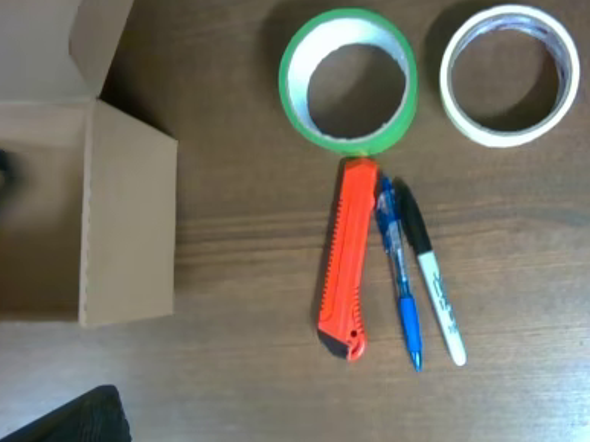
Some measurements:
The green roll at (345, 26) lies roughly 29.0cm from the fingertips.
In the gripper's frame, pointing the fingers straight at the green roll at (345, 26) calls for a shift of 1.6cm to the left and 5.8cm up.
